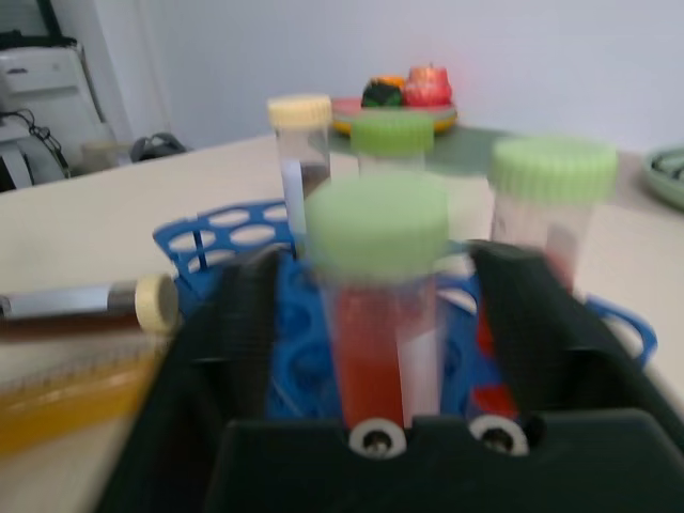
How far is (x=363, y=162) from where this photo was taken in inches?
6.75

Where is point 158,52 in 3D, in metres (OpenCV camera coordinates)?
(-0.491, -0.560, 1.155)

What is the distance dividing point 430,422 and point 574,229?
0.289ft

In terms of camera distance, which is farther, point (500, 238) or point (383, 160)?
point (383, 160)

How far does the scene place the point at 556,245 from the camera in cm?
11.9

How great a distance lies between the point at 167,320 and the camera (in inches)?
9.26

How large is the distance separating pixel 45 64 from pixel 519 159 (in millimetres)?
1699

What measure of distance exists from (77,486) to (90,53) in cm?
154.2

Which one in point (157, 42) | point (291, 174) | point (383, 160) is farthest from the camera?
point (157, 42)

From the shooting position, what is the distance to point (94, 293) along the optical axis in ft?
0.766

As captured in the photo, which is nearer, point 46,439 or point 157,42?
point 46,439

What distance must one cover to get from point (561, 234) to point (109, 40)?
4.670 feet

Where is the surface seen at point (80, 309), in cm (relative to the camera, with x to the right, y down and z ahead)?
(-13.8, 2.9, 22.6)

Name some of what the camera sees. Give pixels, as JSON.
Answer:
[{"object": "red tube", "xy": [376, 310]}]

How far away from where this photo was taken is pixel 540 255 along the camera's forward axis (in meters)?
0.095

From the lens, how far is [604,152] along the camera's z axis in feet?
0.362

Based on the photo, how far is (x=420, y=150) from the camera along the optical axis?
16.6cm

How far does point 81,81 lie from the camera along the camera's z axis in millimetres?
1430
